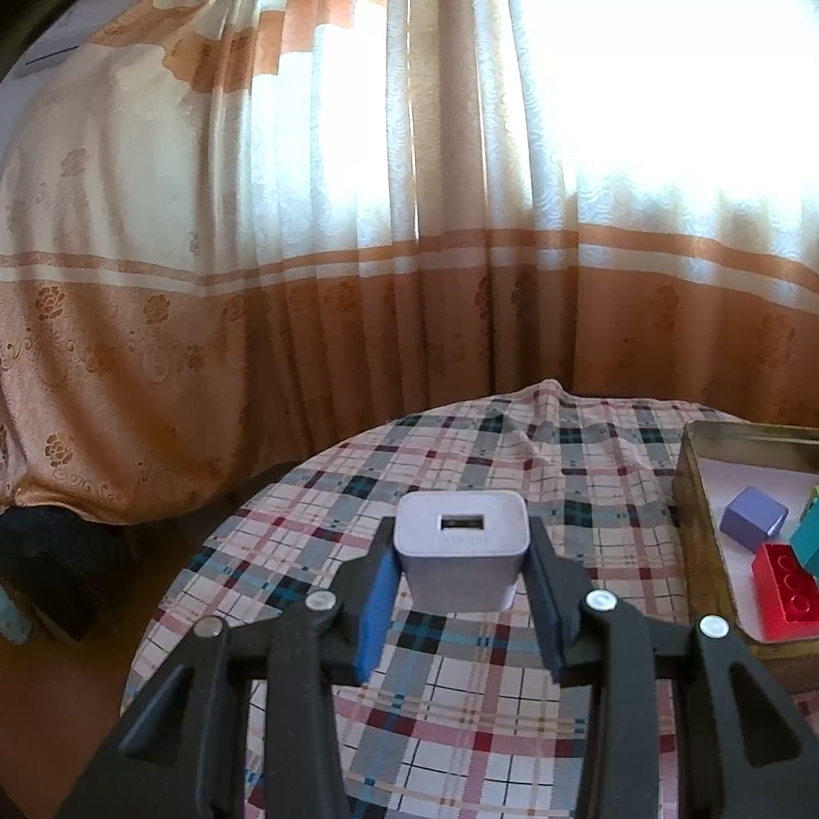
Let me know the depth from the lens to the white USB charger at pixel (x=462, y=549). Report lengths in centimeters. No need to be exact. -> Maybe 10 cm.
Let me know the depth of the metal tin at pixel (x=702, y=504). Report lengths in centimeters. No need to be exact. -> Maybe 18 cm.
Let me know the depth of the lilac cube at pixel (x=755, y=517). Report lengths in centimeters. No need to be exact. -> Maybe 19 cm.
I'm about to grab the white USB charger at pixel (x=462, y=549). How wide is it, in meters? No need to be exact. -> 0.03 m
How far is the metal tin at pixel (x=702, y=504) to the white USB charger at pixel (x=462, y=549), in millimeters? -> That's roughly 156 mm.
